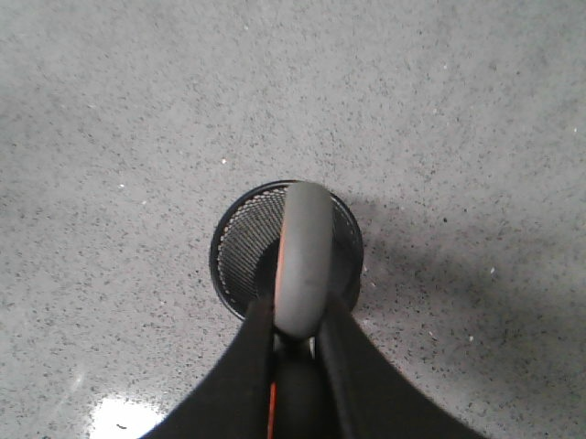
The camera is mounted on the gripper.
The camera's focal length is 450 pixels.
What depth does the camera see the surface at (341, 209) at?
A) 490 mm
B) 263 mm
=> B)
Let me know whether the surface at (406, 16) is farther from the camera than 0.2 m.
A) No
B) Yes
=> B)
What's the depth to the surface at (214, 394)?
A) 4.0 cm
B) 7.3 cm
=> B)
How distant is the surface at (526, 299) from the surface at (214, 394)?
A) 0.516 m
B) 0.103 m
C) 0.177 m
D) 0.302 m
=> D)
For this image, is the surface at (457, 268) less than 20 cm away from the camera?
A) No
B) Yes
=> A)
